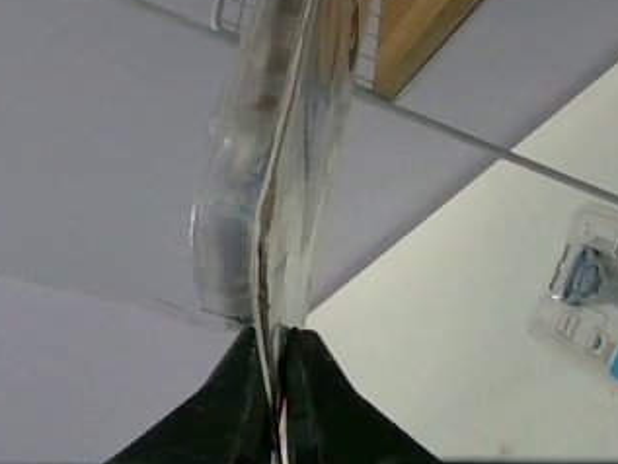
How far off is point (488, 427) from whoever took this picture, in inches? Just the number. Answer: 23.1
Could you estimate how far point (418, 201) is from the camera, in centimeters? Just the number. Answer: 76.3
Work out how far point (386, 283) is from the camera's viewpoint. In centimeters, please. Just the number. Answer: 82.2
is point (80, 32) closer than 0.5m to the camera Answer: Nope
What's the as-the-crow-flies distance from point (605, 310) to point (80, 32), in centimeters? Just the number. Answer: 43.5
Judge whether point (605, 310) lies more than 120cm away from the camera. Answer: Nope
